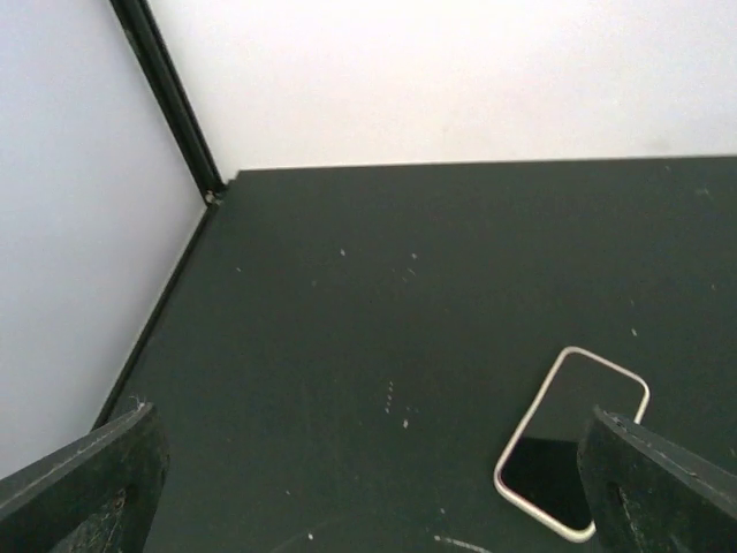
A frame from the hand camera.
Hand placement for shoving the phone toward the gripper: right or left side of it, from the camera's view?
right
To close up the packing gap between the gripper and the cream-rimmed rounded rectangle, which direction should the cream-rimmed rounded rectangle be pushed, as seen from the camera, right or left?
left
